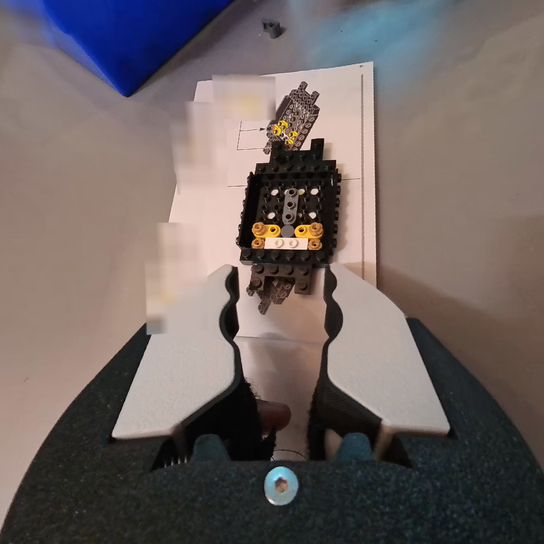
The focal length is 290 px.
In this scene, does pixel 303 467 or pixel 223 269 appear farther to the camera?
pixel 223 269

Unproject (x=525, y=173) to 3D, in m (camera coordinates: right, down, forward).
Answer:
(0.137, -0.053, 0.152)

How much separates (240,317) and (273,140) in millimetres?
119

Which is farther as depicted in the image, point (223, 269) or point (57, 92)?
point (57, 92)

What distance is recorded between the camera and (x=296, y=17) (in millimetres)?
236

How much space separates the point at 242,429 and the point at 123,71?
0.27 m

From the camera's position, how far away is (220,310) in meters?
0.10

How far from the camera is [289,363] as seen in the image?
14.3cm

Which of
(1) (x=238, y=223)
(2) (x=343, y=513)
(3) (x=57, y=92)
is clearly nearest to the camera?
(2) (x=343, y=513)

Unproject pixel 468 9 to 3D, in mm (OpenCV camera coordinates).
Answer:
(135, -178, 201)

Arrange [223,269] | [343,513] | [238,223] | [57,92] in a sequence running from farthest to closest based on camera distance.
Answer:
[57,92]
[238,223]
[223,269]
[343,513]

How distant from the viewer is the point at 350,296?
10.2cm

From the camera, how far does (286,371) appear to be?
0.465ft

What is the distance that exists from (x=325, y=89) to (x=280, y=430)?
213 millimetres

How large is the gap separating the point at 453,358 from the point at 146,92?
28.0 cm

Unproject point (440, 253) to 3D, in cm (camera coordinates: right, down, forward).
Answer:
(8.8, -0.9, 14.7)

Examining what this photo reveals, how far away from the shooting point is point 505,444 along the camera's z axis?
0.06 meters

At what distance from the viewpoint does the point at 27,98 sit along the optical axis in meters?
0.28

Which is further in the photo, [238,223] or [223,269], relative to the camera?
[238,223]

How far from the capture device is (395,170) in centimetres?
17.0

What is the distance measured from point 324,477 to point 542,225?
168 mm

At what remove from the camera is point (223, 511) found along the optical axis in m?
0.04

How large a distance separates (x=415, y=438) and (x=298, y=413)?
0.09 meters
